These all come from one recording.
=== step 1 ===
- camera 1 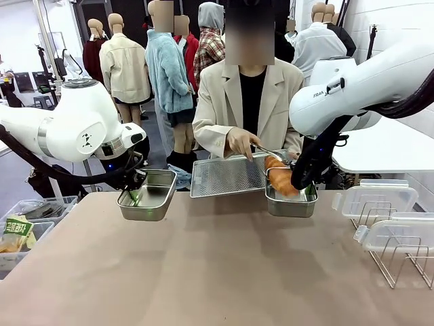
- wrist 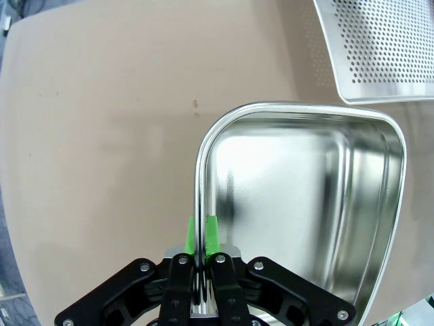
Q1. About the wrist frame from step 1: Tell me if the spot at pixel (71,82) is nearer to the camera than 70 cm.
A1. Yes

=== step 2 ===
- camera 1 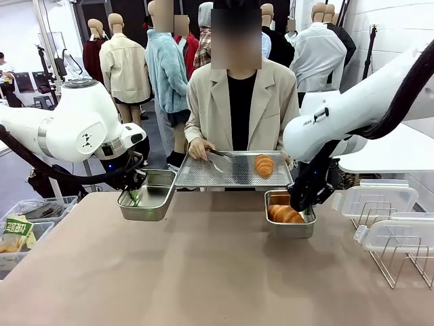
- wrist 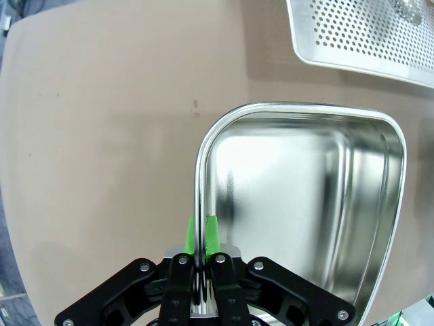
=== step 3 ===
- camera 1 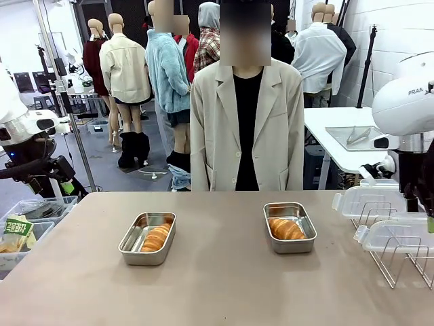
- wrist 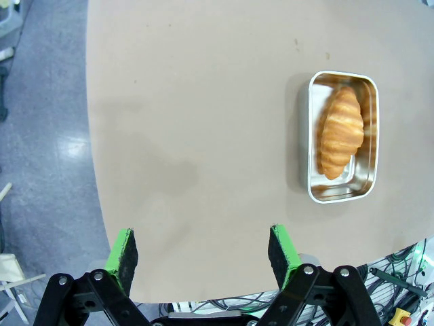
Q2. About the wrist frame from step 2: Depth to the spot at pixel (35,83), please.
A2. 27.3 cm

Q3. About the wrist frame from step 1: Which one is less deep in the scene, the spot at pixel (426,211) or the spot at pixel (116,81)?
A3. The spot at pixel (116,81)

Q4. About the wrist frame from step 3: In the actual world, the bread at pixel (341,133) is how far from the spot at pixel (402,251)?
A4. 47.4 cm

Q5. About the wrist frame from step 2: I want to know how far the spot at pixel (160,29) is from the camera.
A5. 28.1 cm

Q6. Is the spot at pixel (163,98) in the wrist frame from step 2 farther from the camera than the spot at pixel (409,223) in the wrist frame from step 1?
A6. No

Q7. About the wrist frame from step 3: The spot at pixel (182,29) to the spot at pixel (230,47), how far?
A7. 7.5 cm

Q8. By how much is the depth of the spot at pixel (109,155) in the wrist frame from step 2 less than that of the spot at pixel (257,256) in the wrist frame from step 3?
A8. 10.3 cm

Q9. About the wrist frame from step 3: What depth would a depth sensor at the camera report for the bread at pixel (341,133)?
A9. 32.5 cm

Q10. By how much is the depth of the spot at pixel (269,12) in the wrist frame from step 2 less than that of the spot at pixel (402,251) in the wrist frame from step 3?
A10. 22.3 cm

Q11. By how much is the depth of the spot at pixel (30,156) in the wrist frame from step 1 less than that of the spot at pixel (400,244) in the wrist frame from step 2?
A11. 5.8 cm

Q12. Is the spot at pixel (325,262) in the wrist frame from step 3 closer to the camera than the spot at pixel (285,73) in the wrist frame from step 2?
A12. No

